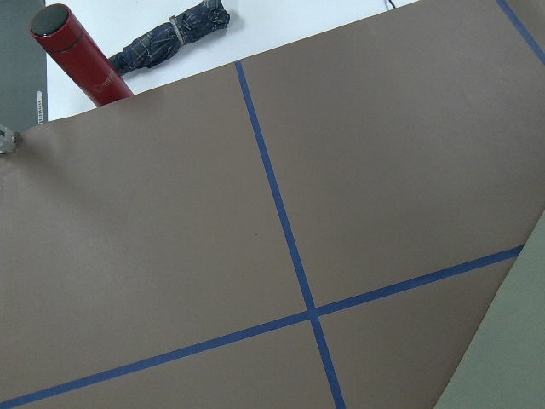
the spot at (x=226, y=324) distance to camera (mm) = 468
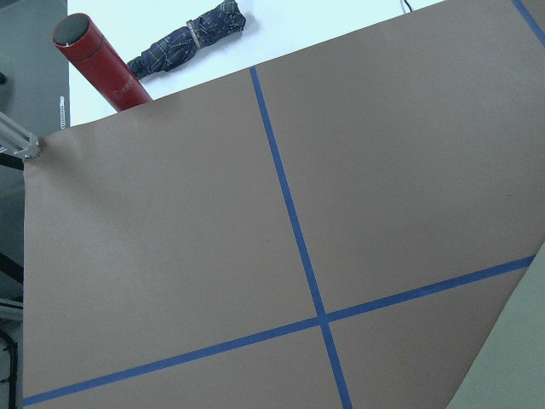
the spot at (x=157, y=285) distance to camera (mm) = 524
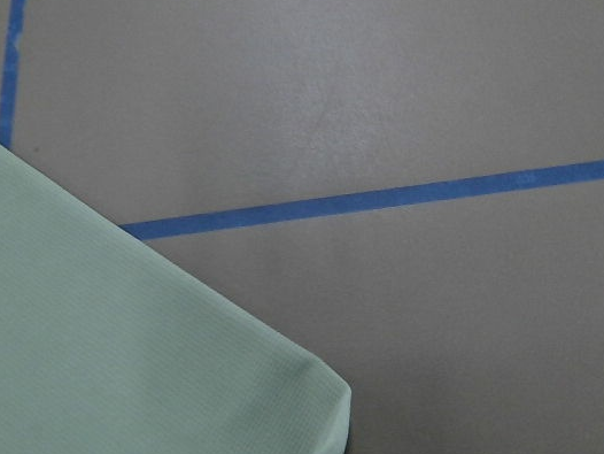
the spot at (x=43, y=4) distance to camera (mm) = 333
